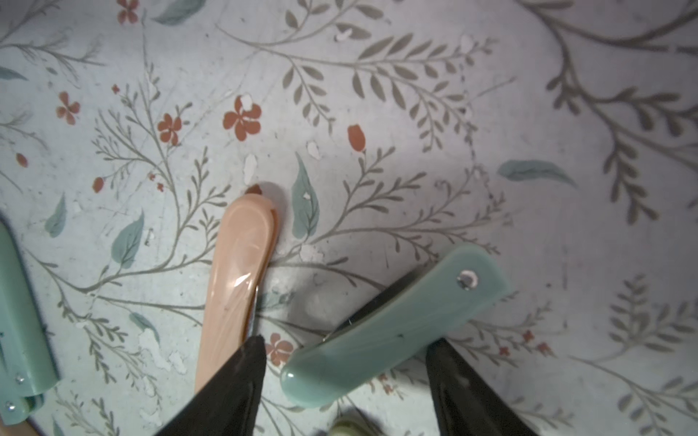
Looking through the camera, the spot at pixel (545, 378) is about 0.093 metres away.
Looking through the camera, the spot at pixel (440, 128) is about 0.089 metres away.
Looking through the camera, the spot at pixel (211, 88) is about 0.104 metres away.
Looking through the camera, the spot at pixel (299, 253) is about 0.106 metres away.
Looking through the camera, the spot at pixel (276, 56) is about 0.097 metres away.
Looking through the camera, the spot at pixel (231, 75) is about 0.101 metres away.
